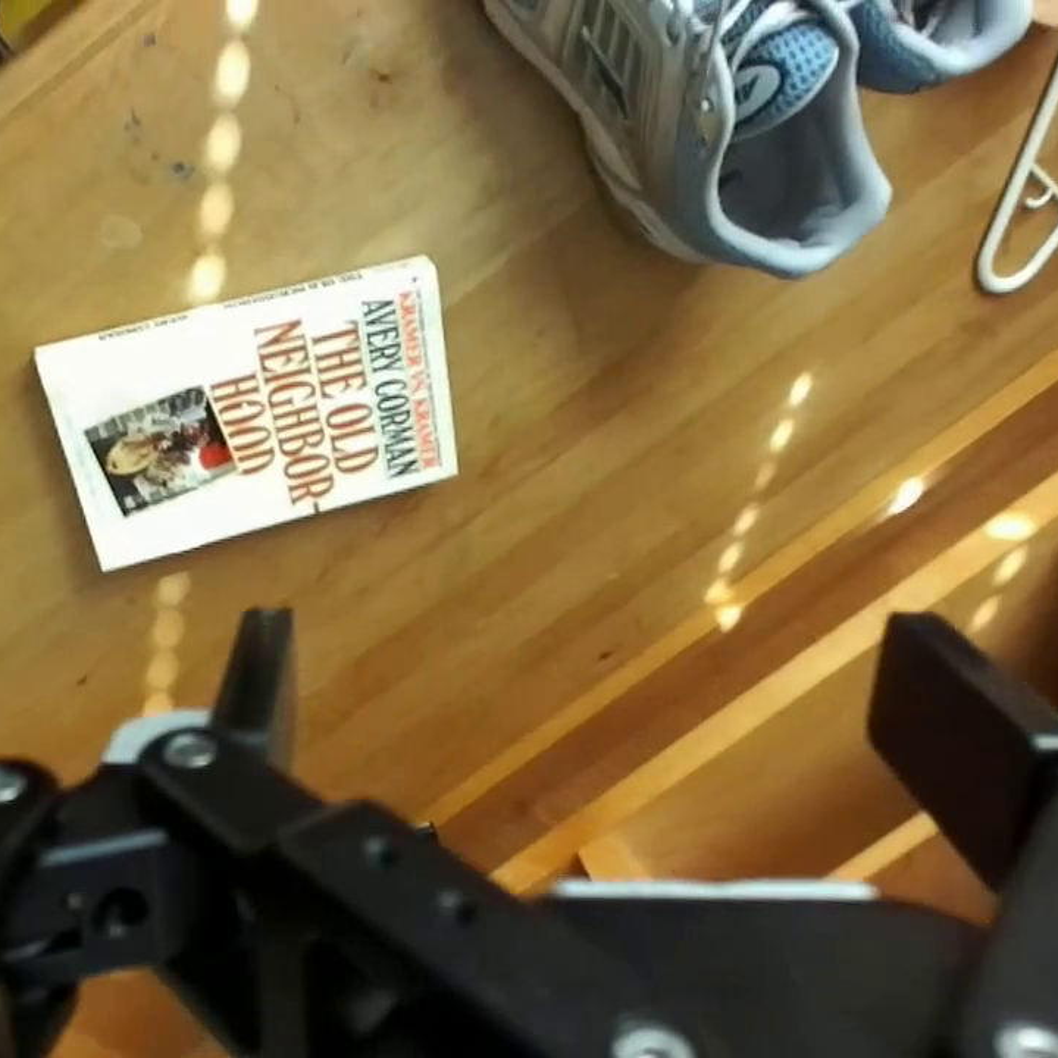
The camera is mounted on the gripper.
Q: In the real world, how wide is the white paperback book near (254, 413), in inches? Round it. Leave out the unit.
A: 4
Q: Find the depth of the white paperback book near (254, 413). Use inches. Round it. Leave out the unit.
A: 19
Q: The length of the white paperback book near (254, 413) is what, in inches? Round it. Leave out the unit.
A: 7
